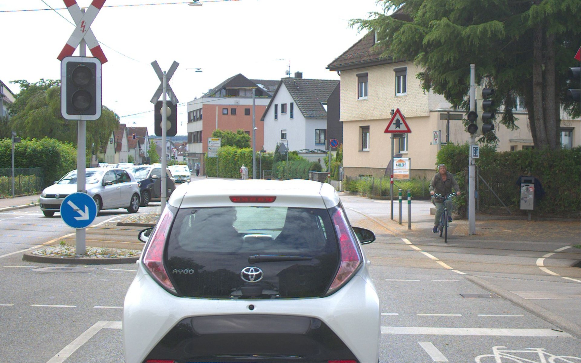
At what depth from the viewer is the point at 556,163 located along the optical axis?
89.1 ft

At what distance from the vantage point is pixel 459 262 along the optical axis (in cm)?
1915

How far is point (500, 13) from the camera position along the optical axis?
25334mm

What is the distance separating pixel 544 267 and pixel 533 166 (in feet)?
30.5

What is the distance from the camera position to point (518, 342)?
9689mm

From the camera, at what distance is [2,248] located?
20177mm

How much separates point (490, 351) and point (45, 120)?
64.1 metres

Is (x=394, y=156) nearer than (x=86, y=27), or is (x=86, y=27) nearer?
(x=86, y=27)

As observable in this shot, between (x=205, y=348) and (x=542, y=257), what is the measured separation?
614 inches

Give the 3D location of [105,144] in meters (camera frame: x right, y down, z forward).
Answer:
(-13.17, -2.40, 74.69)

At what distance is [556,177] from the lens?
2727 cm

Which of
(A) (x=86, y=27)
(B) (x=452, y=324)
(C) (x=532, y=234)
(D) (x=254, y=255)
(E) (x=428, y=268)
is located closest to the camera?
(D) (x=254, y=255)

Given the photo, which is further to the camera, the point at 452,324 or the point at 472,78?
the point at 472,78

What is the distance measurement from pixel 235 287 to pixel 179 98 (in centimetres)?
2366

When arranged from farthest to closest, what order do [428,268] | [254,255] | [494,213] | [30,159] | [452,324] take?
[30,159] > [494,213] > [428,268] > [452,324] > [254,255]

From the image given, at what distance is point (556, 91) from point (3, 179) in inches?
997

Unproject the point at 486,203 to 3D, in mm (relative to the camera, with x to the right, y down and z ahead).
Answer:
(5374, 701, 28115)

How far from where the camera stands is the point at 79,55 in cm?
1669

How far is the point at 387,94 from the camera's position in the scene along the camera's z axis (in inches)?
2135

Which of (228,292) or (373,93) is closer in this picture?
(228,292)

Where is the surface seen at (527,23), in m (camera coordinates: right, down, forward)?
(5.92, -3.80, 25.64)

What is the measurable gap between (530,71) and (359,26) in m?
4.55

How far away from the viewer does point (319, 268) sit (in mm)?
6155
